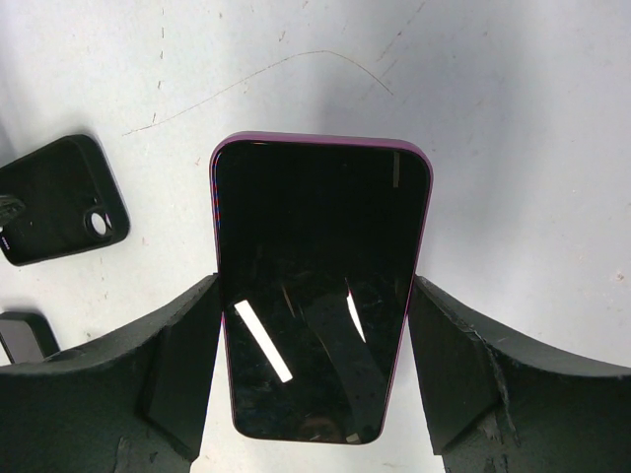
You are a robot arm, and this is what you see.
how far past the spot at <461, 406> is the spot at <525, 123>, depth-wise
5.4 cm
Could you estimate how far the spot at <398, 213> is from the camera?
12.6 cm
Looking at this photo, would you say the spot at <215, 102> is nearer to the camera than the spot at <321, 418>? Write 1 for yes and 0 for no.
0
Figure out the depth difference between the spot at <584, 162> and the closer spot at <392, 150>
2.4 cm
